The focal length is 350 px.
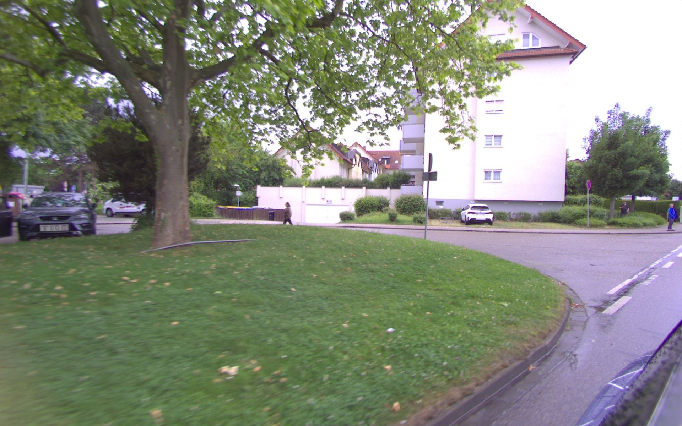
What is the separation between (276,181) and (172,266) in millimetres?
43892

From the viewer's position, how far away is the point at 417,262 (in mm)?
6695

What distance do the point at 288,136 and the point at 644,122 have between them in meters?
25.6

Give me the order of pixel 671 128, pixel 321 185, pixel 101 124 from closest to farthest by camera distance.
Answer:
pixel 101 124 < pixel 671 128 < pixel 321 185

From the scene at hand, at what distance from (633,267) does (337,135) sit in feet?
33.2

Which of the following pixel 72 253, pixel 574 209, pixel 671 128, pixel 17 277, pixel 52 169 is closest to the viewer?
pixel 17 277

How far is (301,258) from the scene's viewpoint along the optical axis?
6114mm

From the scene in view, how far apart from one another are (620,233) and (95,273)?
77.6ft

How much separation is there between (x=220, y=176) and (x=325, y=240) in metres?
38.4

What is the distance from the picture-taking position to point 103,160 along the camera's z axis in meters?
13.9

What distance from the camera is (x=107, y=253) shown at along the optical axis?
6329 millimetres

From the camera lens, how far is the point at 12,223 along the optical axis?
32.8ft

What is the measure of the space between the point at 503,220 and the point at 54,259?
92.5 feet

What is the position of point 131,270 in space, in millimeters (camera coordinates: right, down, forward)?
(-2807, 812, 4828)

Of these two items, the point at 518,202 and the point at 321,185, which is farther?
the point at 321,185

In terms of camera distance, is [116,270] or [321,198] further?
[321,198]

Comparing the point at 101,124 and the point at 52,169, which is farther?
the point at 52,169

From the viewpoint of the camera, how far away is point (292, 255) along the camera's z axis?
6.40m

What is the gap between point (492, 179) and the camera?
2932 centimetres

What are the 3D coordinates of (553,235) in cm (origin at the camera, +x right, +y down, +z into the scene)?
(1103, 129, 1792)

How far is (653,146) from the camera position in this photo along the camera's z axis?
23.3 meters

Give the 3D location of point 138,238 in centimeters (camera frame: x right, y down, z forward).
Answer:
(-471, 67, 839)

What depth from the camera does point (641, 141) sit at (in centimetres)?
2450
